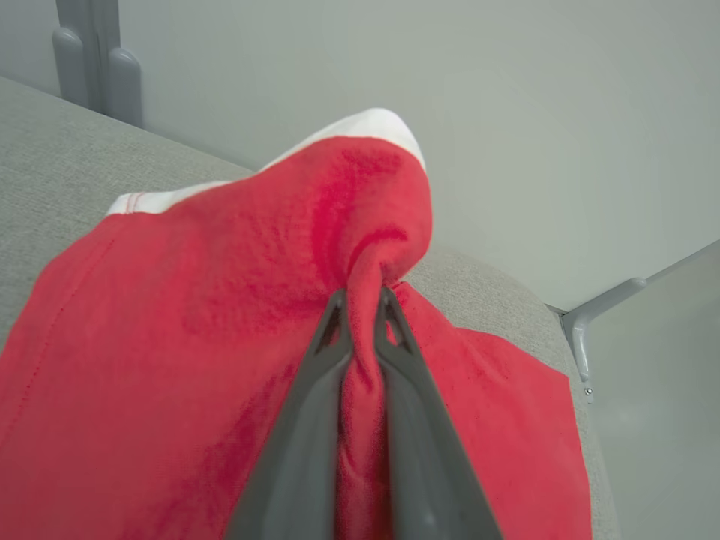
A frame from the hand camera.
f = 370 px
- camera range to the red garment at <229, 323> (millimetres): 142
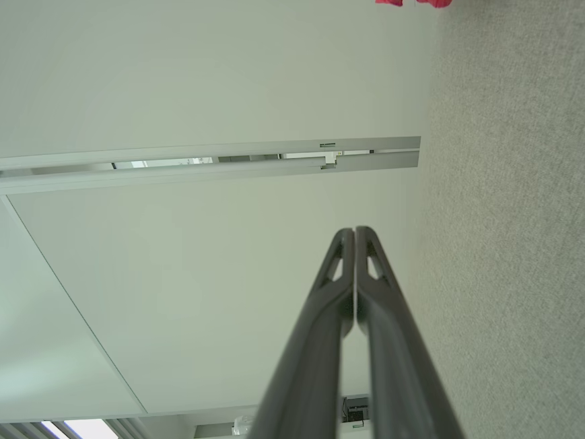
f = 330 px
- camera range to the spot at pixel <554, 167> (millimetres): 157
